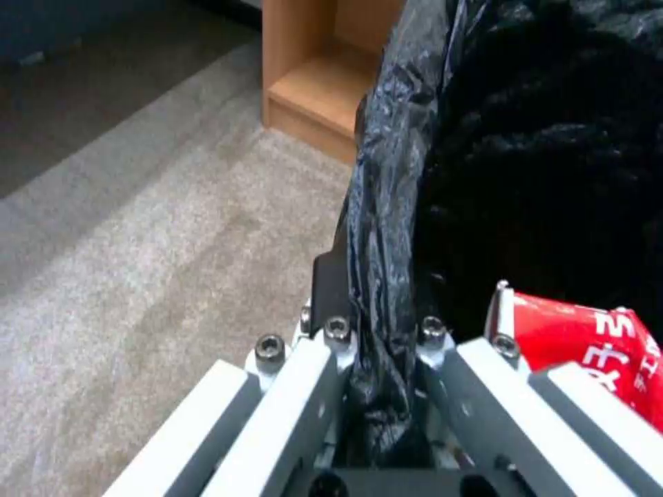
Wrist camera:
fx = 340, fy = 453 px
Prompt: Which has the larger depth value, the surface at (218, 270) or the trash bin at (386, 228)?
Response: the surface at (218, 270)

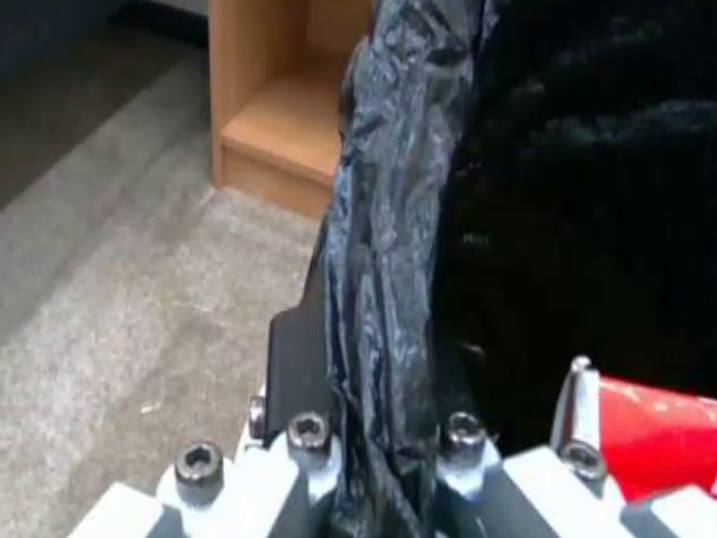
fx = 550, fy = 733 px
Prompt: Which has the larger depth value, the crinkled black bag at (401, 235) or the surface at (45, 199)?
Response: the surface at (45, 199)

